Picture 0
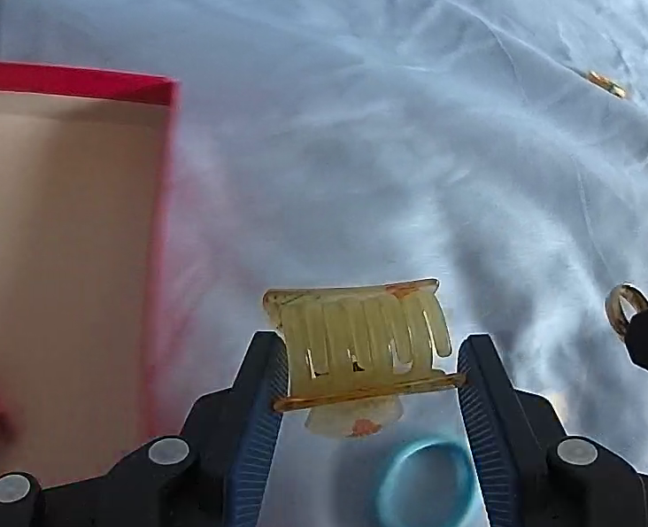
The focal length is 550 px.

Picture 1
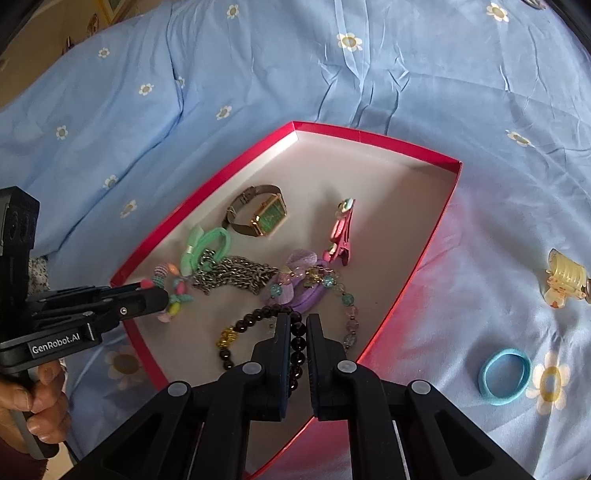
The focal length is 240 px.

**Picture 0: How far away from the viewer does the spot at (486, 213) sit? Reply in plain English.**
Measured from the camera, the spot at (486, 213) is 23.3 cm away.

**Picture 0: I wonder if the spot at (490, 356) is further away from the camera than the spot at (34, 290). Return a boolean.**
false

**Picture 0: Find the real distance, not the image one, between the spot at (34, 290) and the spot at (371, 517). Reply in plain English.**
The Euclidean distance from the spot at (34, 290) to the spot at (371, 517) measures 13.6 cm.

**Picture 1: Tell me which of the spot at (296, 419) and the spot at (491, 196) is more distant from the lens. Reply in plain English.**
Of the spot at (296, 419) and the spot at (491, 196), the camera is farther from the spot at (491, 196).

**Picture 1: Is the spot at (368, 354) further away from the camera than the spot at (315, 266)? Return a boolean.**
false

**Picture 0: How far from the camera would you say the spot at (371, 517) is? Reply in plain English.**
In camera coordinates, the spot at (371, 517) has a depth of 15.8 cm.

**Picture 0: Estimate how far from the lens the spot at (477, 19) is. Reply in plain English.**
The distance from the camera to the spot at (477, 19) is 29.7 cm.

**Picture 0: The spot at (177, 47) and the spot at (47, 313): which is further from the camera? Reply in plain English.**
Checking the spot at (177, 47) against the spot at (47, 313), the farther from the camera turns out to be the spot at (177, 47).

